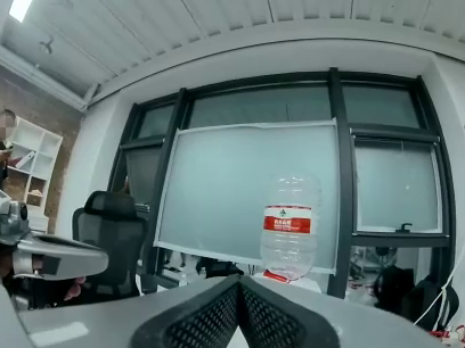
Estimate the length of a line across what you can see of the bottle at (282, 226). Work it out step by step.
Actual size: about 20.0 cm
Endpoints: (263, 225), (315, 229)
Size in pixels = sqrt((315 - 263)^2 + (229 - 225)^2) = 52 px
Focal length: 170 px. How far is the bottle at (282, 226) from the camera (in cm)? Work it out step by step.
Distance from the camera = focal length * actual size / size in pixels = 170 * 20.0 / 52 = 65.4 cm
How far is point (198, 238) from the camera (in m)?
1.440
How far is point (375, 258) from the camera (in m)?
1.129
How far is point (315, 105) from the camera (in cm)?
140.4
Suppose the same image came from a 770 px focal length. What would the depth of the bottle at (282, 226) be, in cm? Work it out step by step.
Distance from the camera = focal length * actual size / size in pixels = 770 * 20.0 / 52 = 296.2 cm
